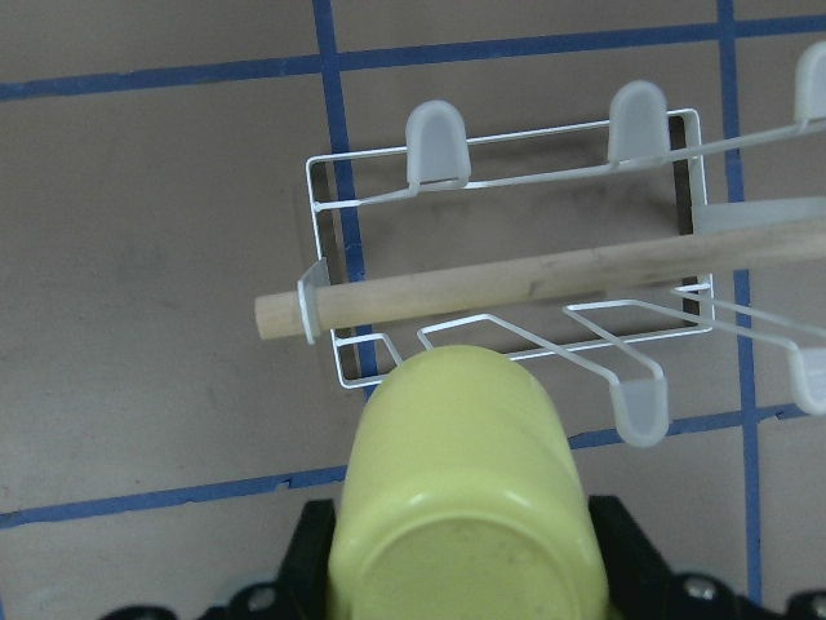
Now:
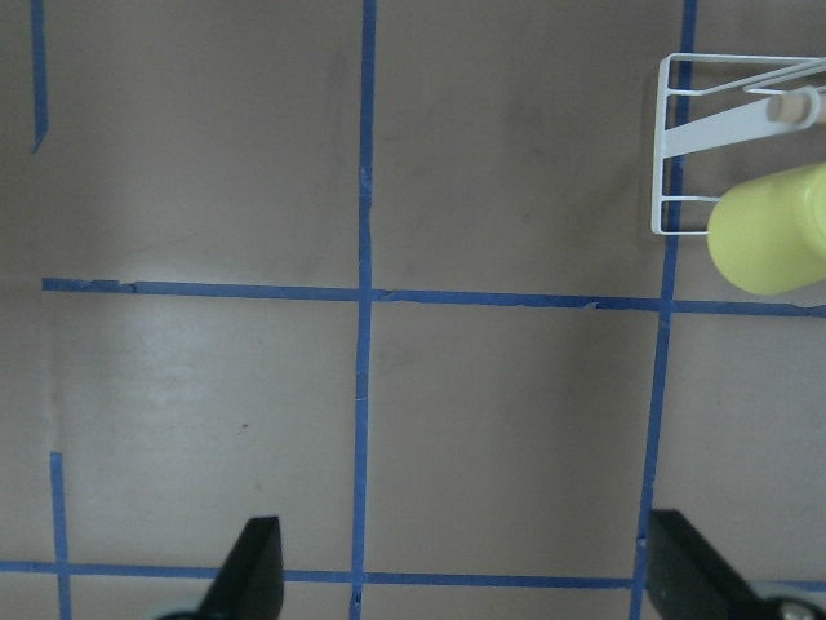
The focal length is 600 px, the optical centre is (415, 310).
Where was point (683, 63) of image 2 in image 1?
[339, 164]
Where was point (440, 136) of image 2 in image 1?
[30, 303]
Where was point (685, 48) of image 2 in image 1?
[338, 145]
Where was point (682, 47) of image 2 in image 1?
[332, 142]
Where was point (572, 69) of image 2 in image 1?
[191, 191]
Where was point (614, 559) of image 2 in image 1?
out of view
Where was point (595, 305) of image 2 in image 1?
[289, 485]
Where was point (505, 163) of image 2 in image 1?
[126, 325]
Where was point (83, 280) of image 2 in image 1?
out of view
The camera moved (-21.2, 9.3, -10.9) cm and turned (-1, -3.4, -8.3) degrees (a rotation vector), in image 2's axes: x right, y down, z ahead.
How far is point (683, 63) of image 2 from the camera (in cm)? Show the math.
Same point in image 1: (339, 164)
Lens distortion: small
Corrected for the turn = (339, 164) rotated by (1, 3.4, 8.3) degrees = (397, 147)
Shift in x = 397 - 683 = -286 px
Pixels from centre = 397 - 415 = -18 px
Depth = (focal length * move right - pixels from centre * move ahead) / shift = (600 * (-21.2) - (-18) * (-10.9)) / (-286) = (-12720 - 196.2) / (-286) = -12916.2 / (-286) = 45.2 cm
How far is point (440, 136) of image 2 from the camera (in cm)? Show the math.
Same point in image 1: (30, 303)
Lens distortion: small
Corrected for the turn = (30, 303) rotated by (1, 3.4, 8.3) degrees = (84, 242)
Shift in x = 84 - 440 = -356 px
Pixels from centre = 84 - 415 = -331 px
Depth = (focal length * move right - pixels from centre * move ahead) / shift = (600 * (-21.2) - (-331) * (-10.9)) / (-356) = (-12720 - 3607.9) / (-356) = -16327.9 / (-356) = 45.9 cm
